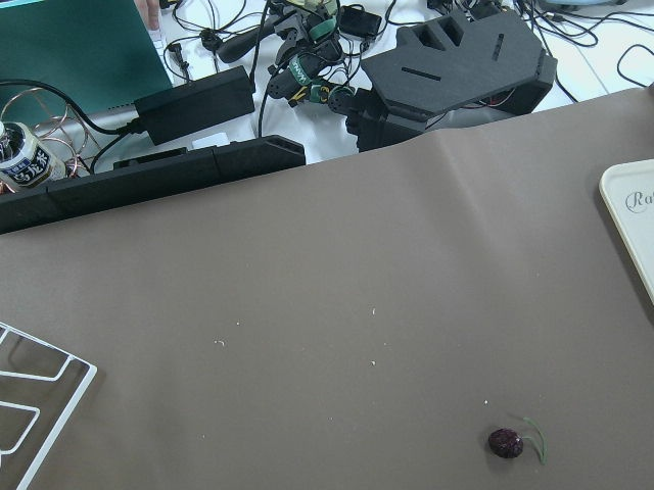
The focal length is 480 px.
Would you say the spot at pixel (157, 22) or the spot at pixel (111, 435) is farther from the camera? the spot at pixel (157, 22)
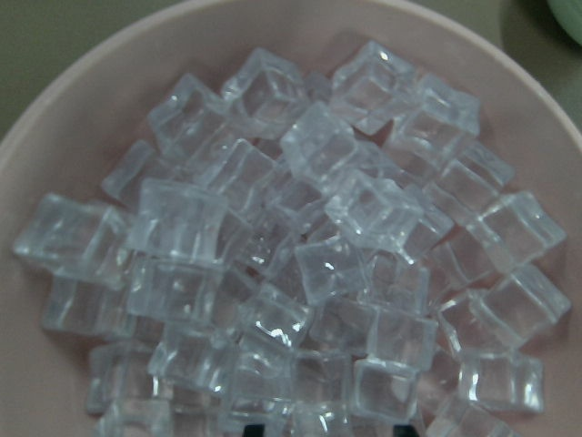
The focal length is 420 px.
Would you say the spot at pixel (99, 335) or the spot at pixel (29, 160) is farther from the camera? the spot at pixel (99, 335)
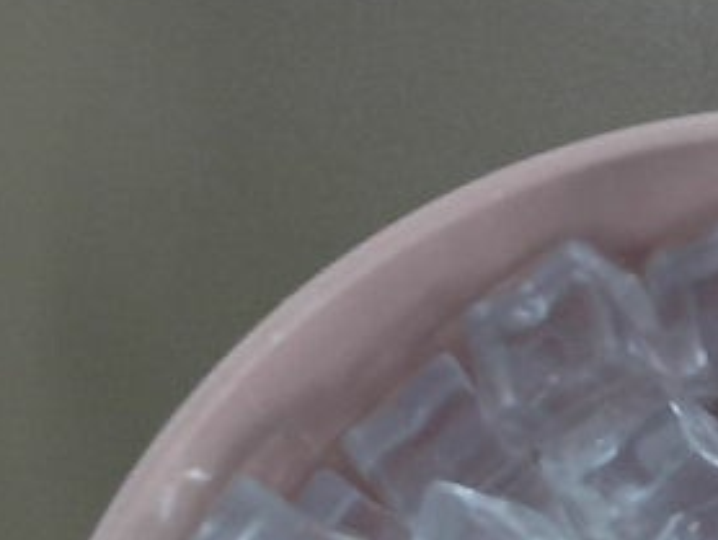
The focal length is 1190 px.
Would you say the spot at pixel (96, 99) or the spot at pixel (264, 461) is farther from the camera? the spot at pixel (96, 99)
